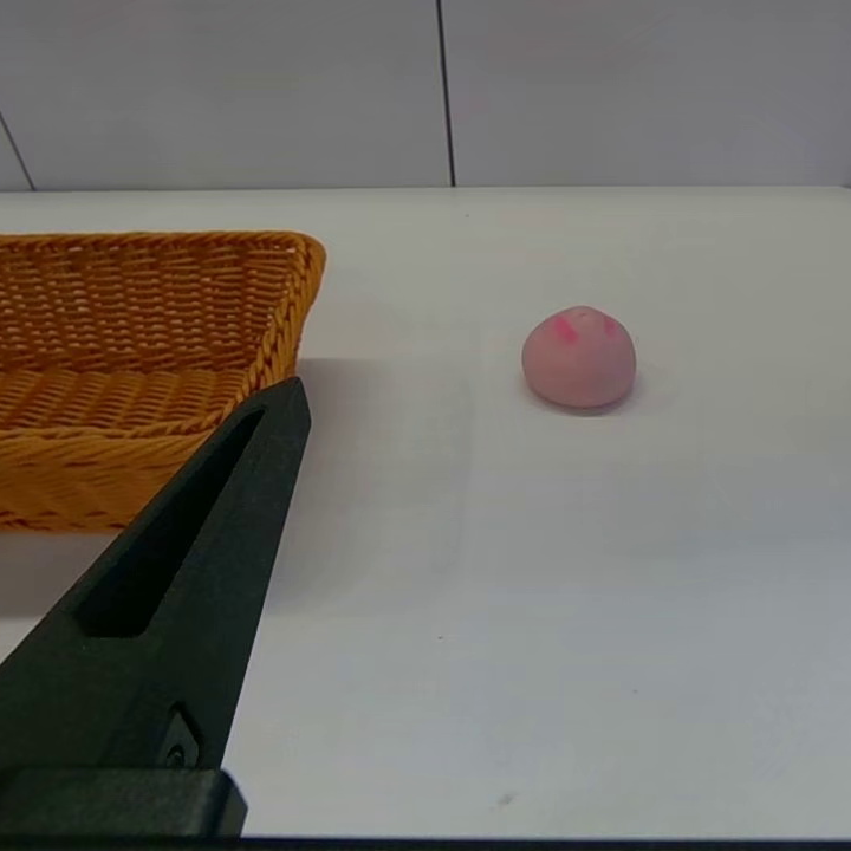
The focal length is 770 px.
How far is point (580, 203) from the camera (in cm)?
64.0
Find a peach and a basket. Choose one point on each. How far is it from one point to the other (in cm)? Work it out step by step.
Peach: pixel (579, 357), depth ≈ 39.9 cm
Basket: pixel (7, 472), depth ≈ 30.4 cm
Offset in the image plane ≈ 24.2 cm
Depth offset = 39.9 - 30.4 = 9.5 cm
Straight-line distance = sqrt(offset in the image plane^2 + depth offset^2) = sqrt(24.2^2 + 9.5^2) = 26.0 cm
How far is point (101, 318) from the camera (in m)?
0.44
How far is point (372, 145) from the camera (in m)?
0.65
